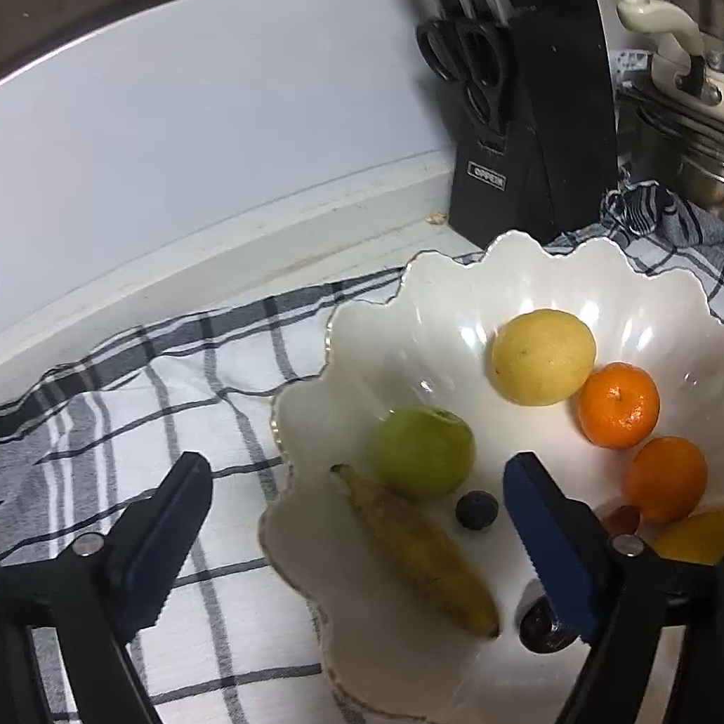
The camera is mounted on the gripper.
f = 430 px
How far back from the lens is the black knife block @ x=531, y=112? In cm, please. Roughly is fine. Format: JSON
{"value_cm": 25}
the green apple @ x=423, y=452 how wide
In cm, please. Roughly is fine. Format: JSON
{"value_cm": 5}
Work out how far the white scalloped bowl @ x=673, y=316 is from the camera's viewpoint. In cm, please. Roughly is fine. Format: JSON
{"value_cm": 22}
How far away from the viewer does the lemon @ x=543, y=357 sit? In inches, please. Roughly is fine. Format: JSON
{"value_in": 8}
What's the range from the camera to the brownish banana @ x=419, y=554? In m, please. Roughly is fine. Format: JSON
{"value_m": 0.17}
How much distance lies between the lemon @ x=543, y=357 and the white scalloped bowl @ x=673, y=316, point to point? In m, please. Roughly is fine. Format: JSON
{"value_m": 0.11}
